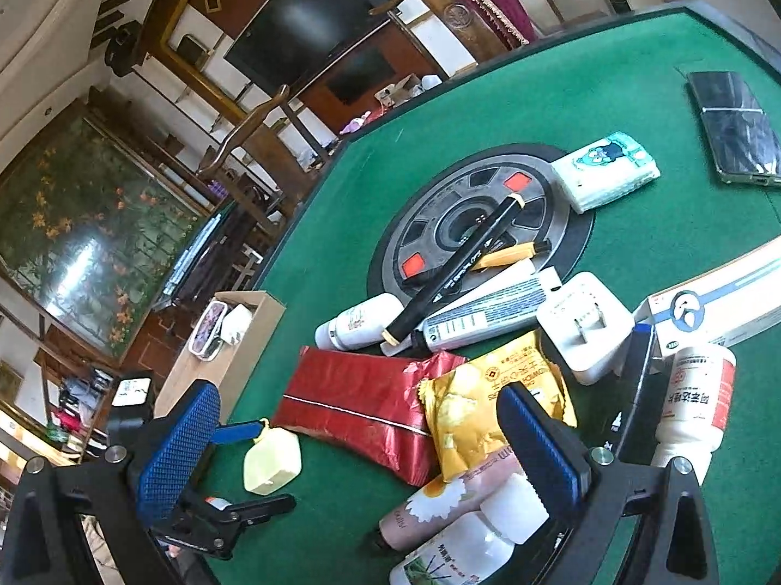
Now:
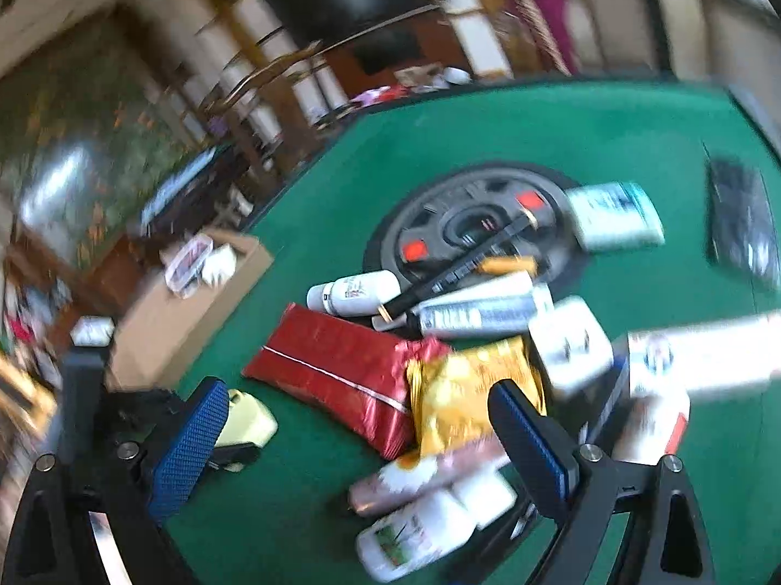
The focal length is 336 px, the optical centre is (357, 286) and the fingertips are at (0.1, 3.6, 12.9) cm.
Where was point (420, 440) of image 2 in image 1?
[441, 463]
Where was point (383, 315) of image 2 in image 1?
[388, 339]
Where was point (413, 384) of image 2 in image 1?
[427, 404]
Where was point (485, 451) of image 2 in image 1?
[511, 462]
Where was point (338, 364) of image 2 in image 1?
[352, 398]
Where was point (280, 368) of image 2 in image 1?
[300, 414]
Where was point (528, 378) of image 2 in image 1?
[545, 372]
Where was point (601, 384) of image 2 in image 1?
[628, 357]
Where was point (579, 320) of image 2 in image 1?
[588, 295]
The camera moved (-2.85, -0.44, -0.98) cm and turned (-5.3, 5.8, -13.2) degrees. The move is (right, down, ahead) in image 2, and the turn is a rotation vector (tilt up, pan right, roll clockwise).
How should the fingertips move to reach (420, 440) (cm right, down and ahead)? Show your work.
In image 1: (441, 463)
Lens distortion: large, but it has little effect on this depth
Without the rotation = (441, 463) rotated by (5.3, -5.8, 13.2) degrees = (367, 433)
Shift in x = 367 - 420 = -53 px
Pixels from centre = 367 - 357 = 10 px
Depth = (focal length × move right - pixels from centre × move ahead) / shift = (336 × (-2.85) - 10 × (-0.98)) / (-53) = (-957.6 - (-9.8)) / (-53) = -947.8 / (-53) = 17.9 cm
Right of the camera ≈ 3.7 cm
Down from the camera ≈ 9.0 cm
From the fingertips = (right, down, depth) - fingertips = (3.7, 9.0, 17.9) - (0.1, 3.6, 12.9) = (3.6, 5.4, 5.0) cm
Would closing now pinch that exact spot? no
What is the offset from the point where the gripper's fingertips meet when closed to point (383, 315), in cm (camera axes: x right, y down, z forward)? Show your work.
In image 1: (388, 339)
Lens distortion: small
Without the rotation = (388, 339) rotated by (5.3, -5.8, 13.2) degrees = (345, 309)
Shift in x = 345 - 383 = -38 px
Pixels from centre = 345 - 357 = -12 px
Depth = (focal length × move right - pixels from centre × move ahead) / shift = (336 × (-2.85) - (-12) × (-0.98)) / (-38) = (-957.6 - 11.76) / (-38) = -969.36 / (-38) = 25.5 cm
Right of the camera = (x - centre x) × depth / focal length = (383 - 357) × 25.5 / 336 = 2.0 cm
Down from the camera = (y - centre y) × depth / focal length = (315 - 286) × 25.5 / 336 = 2.2 cm
From the fingertips = (right, down, depth) - fingertips = (2.0, 2.2, 25.5) - (0.1, 3.6, 12.9) = (1.9, -1.4, 12.6) cm
Would closing now pinch that exact spot? no
